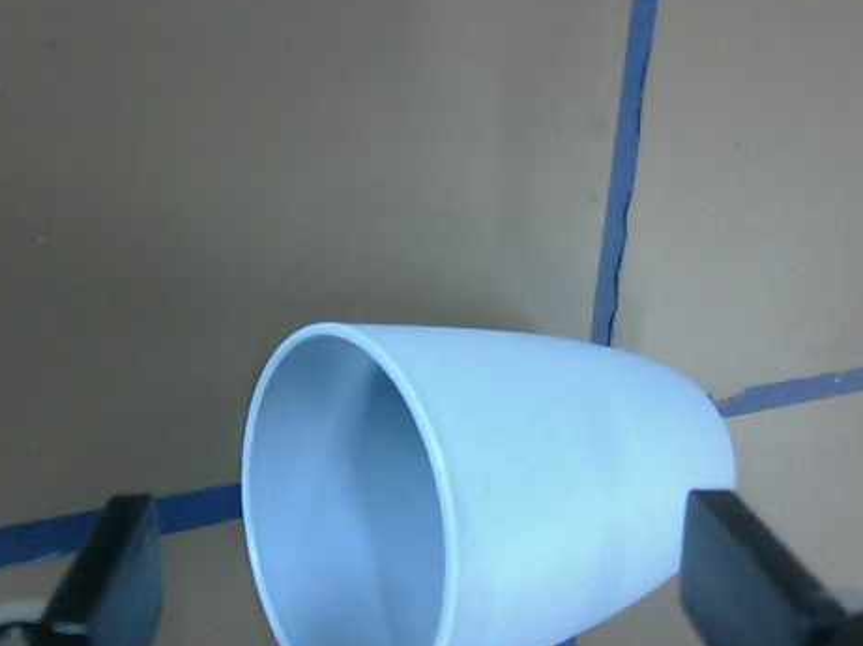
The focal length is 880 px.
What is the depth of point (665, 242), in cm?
26.8
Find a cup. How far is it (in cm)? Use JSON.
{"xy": [463, 495], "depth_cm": 15.2}
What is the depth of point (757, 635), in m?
0.117
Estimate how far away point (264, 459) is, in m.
0.208
